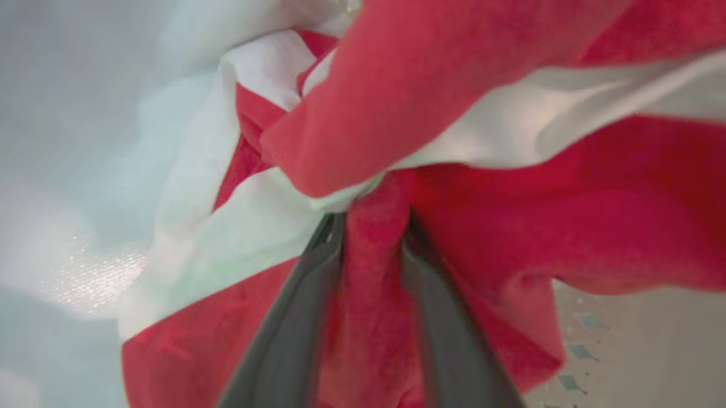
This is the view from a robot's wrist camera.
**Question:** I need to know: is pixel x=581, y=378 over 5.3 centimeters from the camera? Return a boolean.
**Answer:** true

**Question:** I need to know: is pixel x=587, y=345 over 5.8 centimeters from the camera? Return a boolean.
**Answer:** true

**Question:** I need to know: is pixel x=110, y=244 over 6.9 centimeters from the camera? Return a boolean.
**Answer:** true

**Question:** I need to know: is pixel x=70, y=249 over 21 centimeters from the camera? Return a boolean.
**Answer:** false

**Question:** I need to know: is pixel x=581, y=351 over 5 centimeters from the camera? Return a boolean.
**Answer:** true

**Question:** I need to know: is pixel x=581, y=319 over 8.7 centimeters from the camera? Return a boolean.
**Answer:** true

